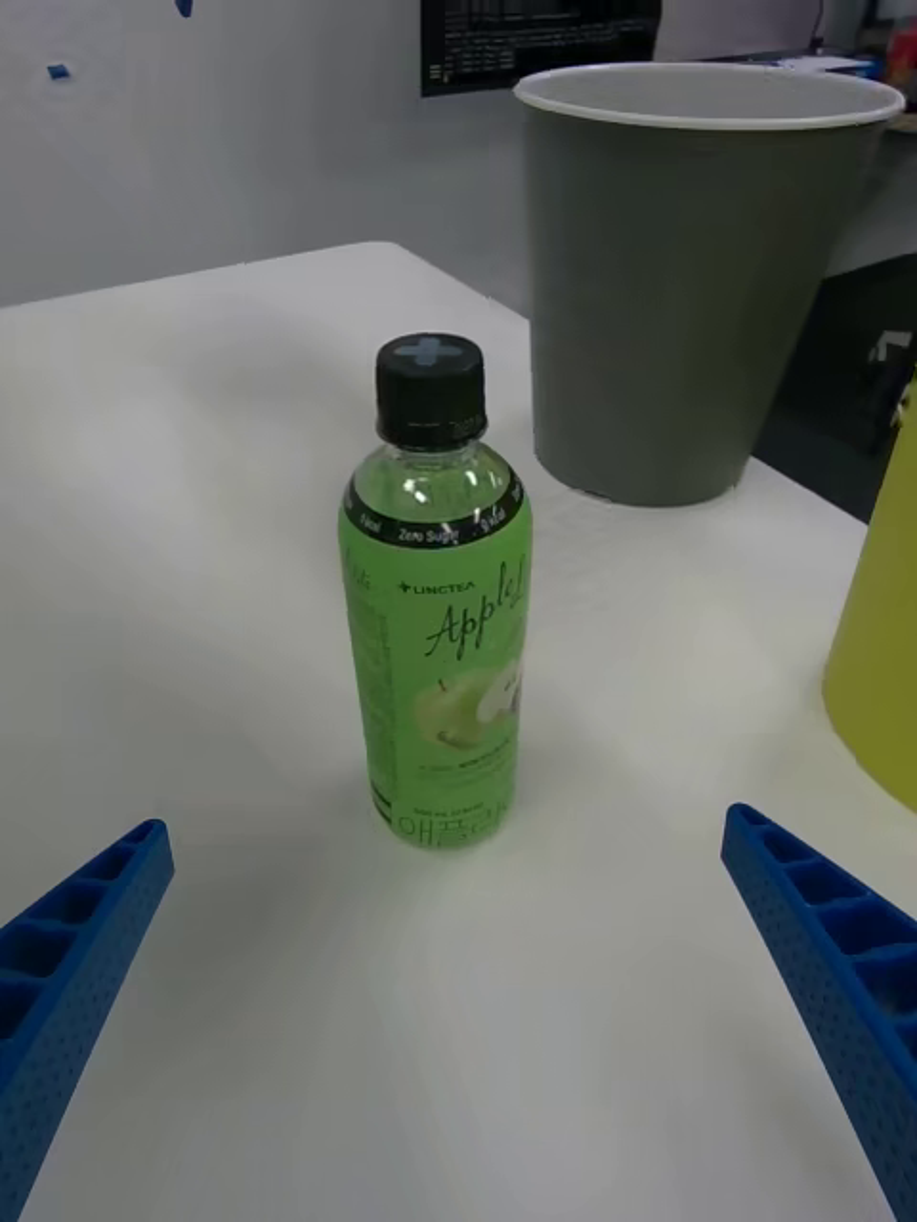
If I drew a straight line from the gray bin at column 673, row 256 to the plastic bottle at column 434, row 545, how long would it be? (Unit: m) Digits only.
0.273

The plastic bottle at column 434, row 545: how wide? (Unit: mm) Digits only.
59

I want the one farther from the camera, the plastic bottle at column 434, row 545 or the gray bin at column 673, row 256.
gray bin

